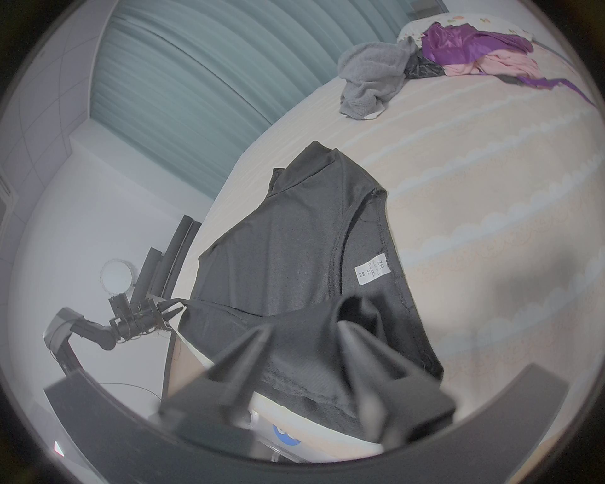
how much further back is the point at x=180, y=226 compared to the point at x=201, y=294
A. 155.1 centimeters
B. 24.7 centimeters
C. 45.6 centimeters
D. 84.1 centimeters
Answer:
A
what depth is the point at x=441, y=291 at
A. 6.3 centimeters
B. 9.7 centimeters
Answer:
B
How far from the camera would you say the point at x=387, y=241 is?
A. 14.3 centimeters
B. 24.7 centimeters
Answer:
A
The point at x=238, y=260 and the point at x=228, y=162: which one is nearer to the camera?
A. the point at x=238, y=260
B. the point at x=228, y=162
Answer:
A
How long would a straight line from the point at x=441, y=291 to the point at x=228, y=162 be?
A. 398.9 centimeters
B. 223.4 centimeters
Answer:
B
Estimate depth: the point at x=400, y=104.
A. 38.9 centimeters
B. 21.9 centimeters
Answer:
B
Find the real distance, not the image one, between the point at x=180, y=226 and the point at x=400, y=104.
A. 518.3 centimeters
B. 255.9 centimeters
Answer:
B
